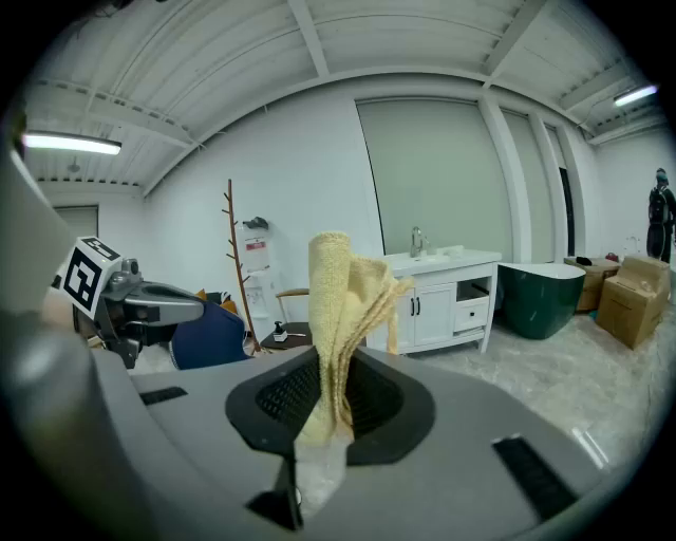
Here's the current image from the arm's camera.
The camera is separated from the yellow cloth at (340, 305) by 0.3 feet.
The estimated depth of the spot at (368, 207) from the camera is 4.6 feet.
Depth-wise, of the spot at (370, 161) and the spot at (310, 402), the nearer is the spot at (310, 402).
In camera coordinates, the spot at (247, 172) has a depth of 5.0 feet.
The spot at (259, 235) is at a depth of 4.6 feet.
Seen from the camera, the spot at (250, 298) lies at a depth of 4.7 feet.
